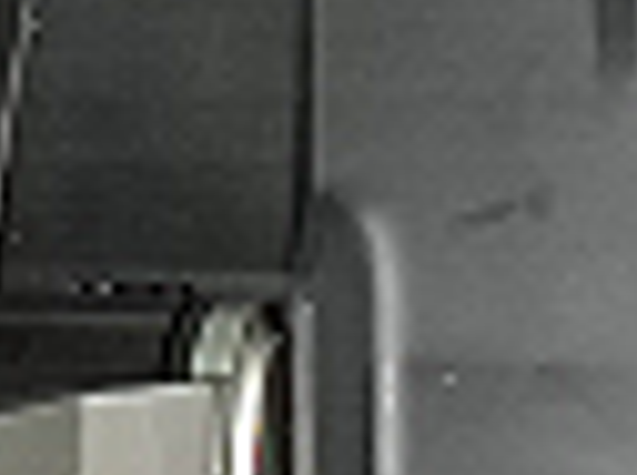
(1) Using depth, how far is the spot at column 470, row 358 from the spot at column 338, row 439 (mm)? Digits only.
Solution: 66
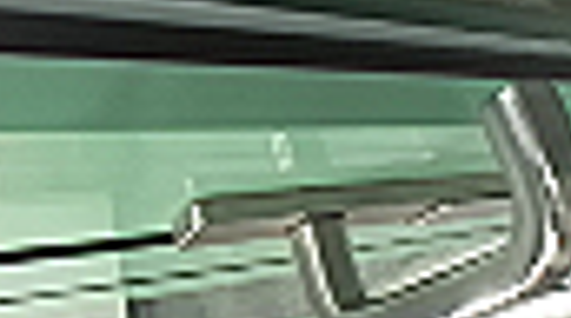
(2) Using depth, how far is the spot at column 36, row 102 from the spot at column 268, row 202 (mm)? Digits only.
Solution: 103
